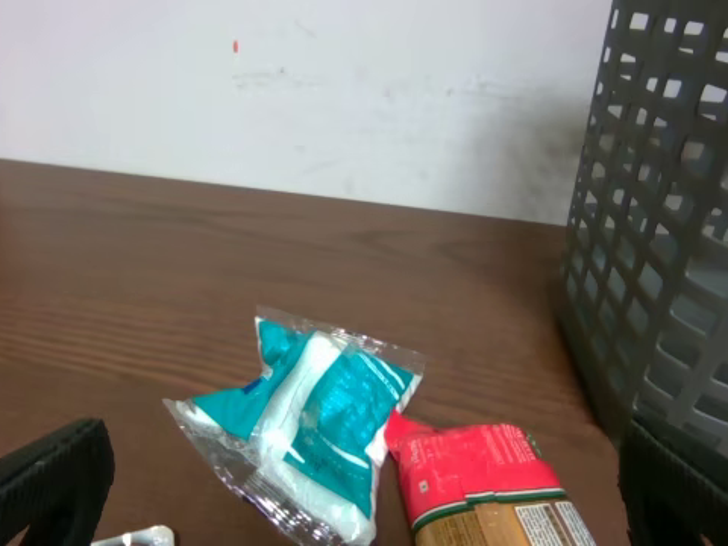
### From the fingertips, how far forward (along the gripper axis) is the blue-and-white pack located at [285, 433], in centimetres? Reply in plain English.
10.2 cm from the fingertips.

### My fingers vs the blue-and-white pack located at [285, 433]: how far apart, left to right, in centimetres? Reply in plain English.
2.7 cm to the left to line up with the blue-and-white pack located at [285, 433].

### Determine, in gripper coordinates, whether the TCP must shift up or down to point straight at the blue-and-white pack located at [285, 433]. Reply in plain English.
For pointing at the blue-and-white pack located at [285, 433], the required vertical shift in the gripper's own frame is down.

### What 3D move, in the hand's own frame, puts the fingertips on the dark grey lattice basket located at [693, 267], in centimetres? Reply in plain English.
In the tool frame, the offset from the fingertips to the dark grey lattice basket located at [693, 267] is 16.5 cm to the right, 2.7 cm down and 13.8 cm forward.

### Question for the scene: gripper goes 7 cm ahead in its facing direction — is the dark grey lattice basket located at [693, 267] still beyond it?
yes

